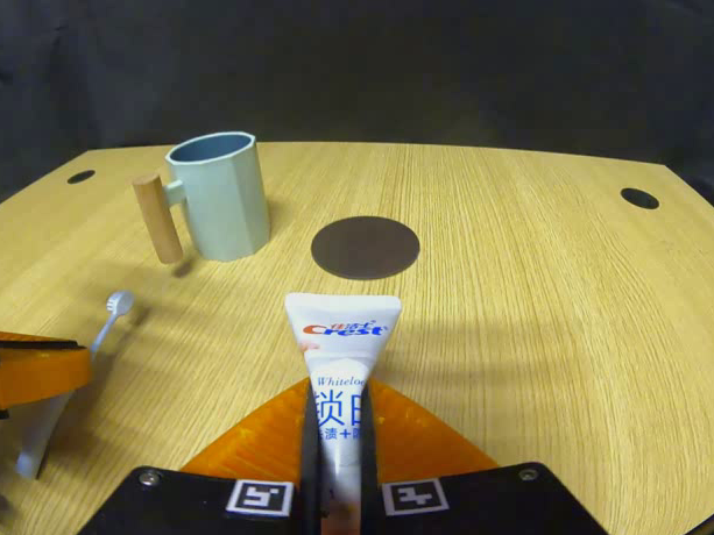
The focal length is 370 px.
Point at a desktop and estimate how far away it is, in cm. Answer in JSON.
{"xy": [574, 354], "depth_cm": 18.1}
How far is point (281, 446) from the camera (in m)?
0.093
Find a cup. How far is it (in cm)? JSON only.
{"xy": [219, 195], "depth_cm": 25.7}
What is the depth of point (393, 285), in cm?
25.5
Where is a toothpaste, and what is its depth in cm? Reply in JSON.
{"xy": [343, 348], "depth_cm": 14.6}
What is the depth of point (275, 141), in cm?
54.4
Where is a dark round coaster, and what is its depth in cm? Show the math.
Location: (365, 248)
Edge pixels: (311, 248), (419, 248)
Size in the image = 419 - 311 = 108 px
True size ≈ 8.6 cm
Depth = focal length * true size / size in the image = 370 * 8.6 / 108 = 29.5 cm
